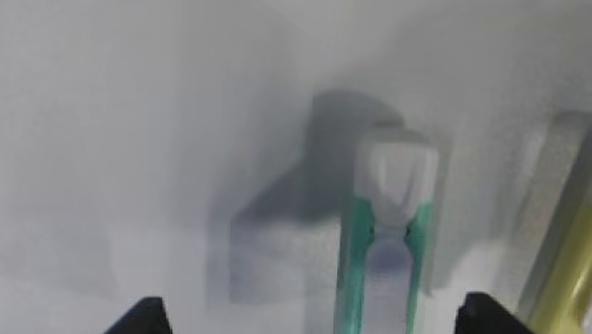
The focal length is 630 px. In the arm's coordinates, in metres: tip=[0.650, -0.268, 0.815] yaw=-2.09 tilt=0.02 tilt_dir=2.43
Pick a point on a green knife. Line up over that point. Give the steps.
Green knife: pixel (379, 333)
Spot straight below the gripper: (307, 267)
Error right in the image ≈ 0.014 m
Error up in the image ≈ -0.007 m
Image right, in the arm's axes = (cos(yaw), sin(yaw)) = (cos(-2.09), sin(-2.09)) = (-0.496, -0.868)
Image up, in the arm's axes = (-sin(yaw), cos(yaw)) = (0.868, -0.496)
Move = error right × image right + error up × image up = 0.014 × (-0.496, -0.868) + (-0.007) × (0.868, -0.496) = (-0.013, -0.009) m
New position = tip + move = (0.650, -0.268) + (-0.013, -0.009) = (0.637, -0.277) m
Length of the move = √((-0.013)² + (-0.009)²) = 0.016 m
Lined up before moving (within 0.02 m)? 0.016 < 0.02, so yes
